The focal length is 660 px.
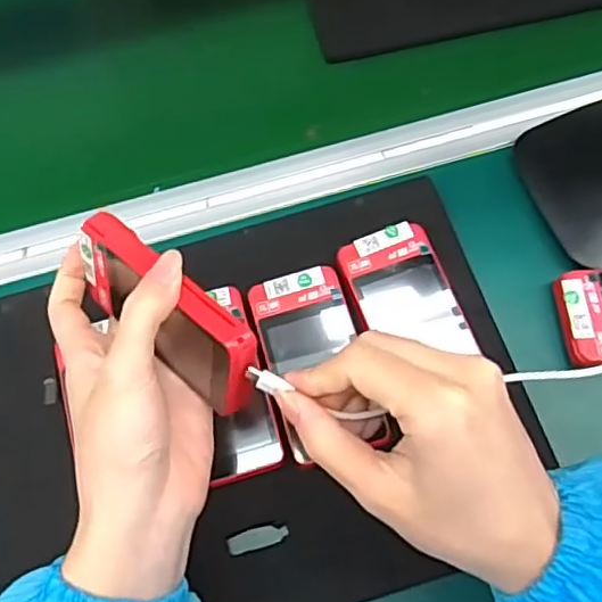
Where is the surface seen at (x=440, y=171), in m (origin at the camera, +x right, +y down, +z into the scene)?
(0.102, -0.096, 0.488)

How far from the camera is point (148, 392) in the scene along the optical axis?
306 mm

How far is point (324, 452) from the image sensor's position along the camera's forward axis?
307 millimetres

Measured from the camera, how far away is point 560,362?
0.452 meters

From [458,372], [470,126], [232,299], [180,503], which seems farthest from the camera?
[470,126]

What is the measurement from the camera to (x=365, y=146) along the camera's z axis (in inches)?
20.78

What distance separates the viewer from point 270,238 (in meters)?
0.481

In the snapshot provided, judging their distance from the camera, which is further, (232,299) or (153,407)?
(232,299)

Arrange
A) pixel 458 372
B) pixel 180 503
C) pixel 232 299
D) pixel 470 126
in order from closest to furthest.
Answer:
pixel 458 372 < pixel 180 503 < pixel 232 299 < pixel 470 126

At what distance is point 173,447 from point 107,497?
41mm

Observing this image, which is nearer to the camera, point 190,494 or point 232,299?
point 190,494

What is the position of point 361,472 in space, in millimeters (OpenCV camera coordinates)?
(26, 75, 304)

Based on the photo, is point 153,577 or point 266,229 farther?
point 266,229

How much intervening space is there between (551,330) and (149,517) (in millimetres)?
292

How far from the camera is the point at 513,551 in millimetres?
297

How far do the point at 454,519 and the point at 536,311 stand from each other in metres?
0.214

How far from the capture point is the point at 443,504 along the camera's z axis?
0.293 metres

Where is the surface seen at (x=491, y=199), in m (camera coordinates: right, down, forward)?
(0.137, -0.074, 0.486)

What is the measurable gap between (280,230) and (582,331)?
0.211 metres

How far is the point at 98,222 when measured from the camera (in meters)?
0.352

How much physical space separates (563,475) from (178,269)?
0.208m

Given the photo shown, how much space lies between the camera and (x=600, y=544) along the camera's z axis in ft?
0.976

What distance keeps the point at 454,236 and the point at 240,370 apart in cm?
22.4
